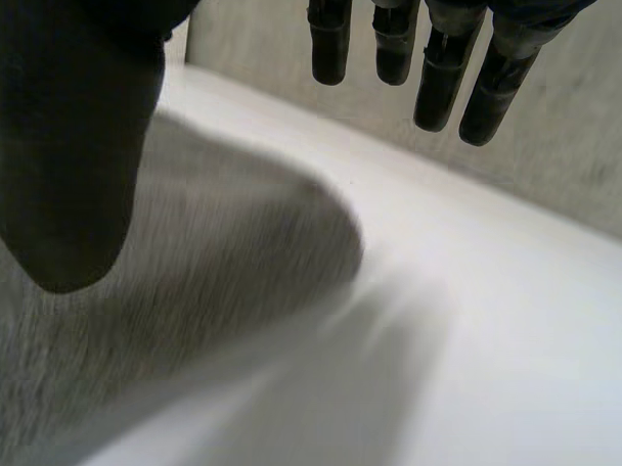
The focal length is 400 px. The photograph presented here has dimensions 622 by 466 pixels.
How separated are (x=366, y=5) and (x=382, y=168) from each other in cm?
28.8

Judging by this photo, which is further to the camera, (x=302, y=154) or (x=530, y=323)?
(x=302, y=154)

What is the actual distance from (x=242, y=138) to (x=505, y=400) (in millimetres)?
425

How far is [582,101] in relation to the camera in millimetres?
517

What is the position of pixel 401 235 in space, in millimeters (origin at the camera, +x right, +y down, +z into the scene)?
(84, 2, 373)

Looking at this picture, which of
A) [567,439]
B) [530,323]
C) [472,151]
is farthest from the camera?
[472,151]

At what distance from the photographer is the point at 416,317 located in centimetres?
27.2

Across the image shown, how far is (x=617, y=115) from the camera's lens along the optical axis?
501mm

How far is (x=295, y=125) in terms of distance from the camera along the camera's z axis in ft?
2.08

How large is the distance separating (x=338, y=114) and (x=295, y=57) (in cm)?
13.4

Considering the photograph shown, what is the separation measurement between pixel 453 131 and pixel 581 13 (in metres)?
0.21

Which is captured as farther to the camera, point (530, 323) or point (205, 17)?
point (205, 17)

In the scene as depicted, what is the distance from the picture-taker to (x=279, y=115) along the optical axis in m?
0.66

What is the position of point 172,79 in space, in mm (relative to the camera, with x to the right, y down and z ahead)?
(-249, -277, 720)

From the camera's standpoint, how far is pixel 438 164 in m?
0.64

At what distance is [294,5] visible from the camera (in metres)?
0.70

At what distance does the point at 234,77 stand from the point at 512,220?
588 mm

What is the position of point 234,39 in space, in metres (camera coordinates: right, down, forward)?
(-0.149, -0.379, 0.782)

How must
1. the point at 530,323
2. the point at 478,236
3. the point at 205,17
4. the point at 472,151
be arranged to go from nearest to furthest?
the point at 530,323, the point at 478,236, the point at 472,151, the point at 205,17

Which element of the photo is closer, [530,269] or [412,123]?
[530,269]

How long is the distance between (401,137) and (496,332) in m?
0.44

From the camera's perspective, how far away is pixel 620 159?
511 mm

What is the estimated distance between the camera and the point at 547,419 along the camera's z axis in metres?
0.22
